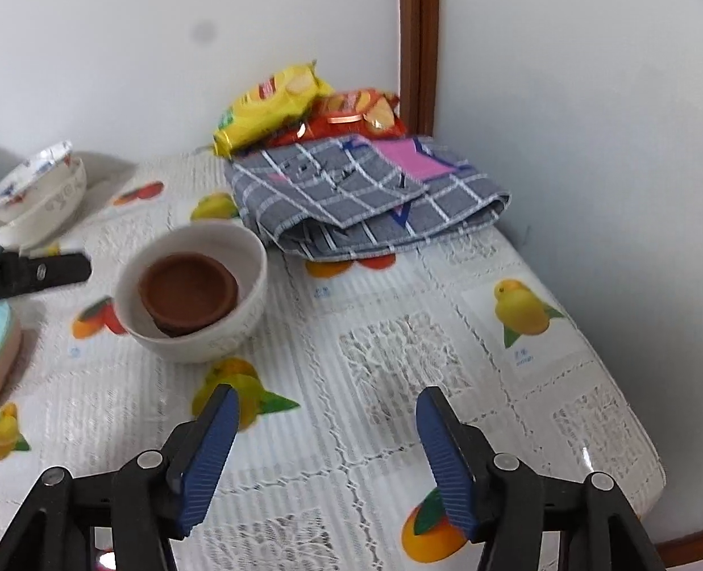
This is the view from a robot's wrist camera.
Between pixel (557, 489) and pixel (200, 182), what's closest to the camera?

It looks like pixel (557, 489) is nearer.

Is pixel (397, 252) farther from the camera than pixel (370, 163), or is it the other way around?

Looks like pixel (370, 163).

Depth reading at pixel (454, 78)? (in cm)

Pixel (454, 78) sits about 50.4 centimetres away.

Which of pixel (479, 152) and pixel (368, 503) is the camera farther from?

Pixel (479, 152) is further away.

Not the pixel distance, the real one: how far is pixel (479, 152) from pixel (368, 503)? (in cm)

approx 52.4 centimetres

